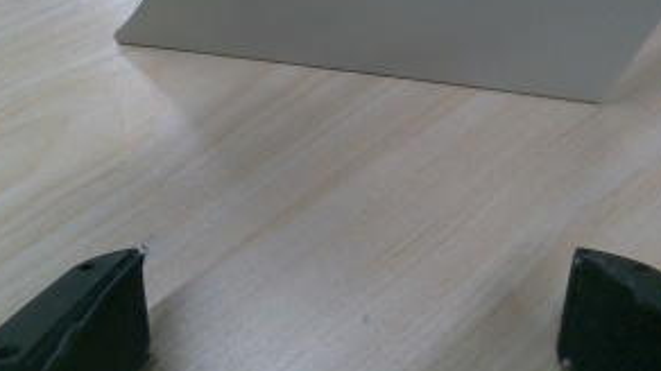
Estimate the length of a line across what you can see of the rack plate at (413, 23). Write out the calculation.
Actual size ≈ 14.2 cm
Edge pixels: (116, 36), (648, 36)
Size in pixels = 648 - 116 = 532 px
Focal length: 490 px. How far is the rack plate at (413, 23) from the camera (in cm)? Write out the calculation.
Depth = focal length × actual size / size in pixels = 490 × 14.2 / 532 = 13.1 cm
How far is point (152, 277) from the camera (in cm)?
11.2
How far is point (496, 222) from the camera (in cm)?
11.9
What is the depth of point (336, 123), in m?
0.133
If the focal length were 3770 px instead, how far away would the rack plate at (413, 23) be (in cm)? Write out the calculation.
Depth = focal length × actual size / size in pixels = 3770 × 14.2 / 532 = 100.6 cm
